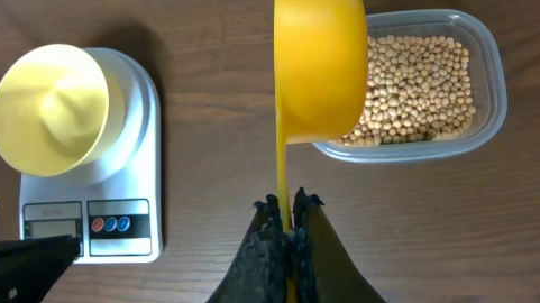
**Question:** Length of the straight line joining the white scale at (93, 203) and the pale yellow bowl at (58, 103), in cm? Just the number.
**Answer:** 10.7

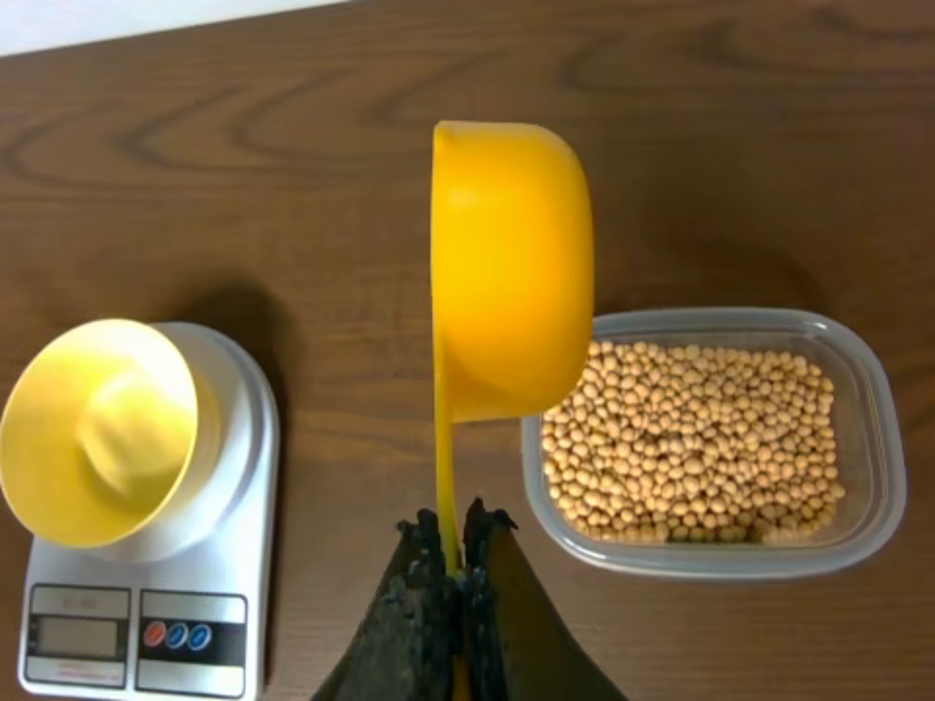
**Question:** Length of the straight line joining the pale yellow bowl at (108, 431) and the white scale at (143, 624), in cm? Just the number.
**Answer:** 11.3

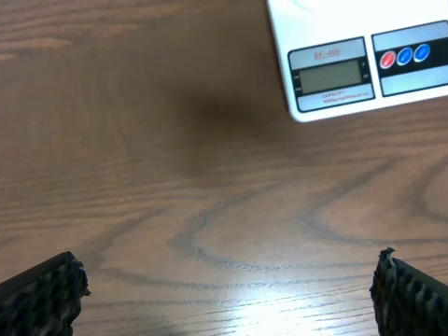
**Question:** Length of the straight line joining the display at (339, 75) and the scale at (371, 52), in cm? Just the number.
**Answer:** 3.3

